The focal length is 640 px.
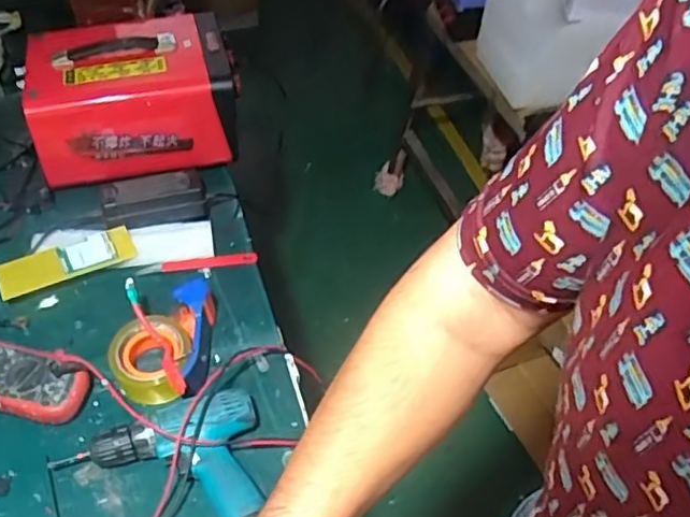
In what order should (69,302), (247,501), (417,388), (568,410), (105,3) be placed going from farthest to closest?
(105,3)
(69,302)
(247,501)
(417,388)
(568,410)

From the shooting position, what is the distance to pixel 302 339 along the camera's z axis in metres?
1.93

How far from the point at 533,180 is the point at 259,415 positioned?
0.48 metres

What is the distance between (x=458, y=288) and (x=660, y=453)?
0.16m

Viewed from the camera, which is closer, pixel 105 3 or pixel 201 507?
pixel 201 507

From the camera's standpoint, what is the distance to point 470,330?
38.8cm

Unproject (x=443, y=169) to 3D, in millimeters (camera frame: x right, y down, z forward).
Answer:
(307, -282, 2279)

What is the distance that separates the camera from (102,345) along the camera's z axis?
2.578 feet

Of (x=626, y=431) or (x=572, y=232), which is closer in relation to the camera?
(x=626, y=431)

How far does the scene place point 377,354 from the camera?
0.40 metres

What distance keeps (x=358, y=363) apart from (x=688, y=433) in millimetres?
206

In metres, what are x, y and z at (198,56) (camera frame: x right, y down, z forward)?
(-0.223, -0.293, 0.969)

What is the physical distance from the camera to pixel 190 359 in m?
0.71

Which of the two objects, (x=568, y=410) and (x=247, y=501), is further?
(x=247, y=501)

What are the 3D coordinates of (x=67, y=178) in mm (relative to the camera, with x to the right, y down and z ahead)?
(-470, -134, 1042)

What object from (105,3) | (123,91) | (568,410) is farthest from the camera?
(105,3)

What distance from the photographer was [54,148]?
972mm

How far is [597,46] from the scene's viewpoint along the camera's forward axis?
1.44 metres

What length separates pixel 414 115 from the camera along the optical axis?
7.320ft

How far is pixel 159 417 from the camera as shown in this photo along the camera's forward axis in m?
0.66

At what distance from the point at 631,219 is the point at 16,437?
68.4cm

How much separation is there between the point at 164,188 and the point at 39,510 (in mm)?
478

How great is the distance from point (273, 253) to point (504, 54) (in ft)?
2.83
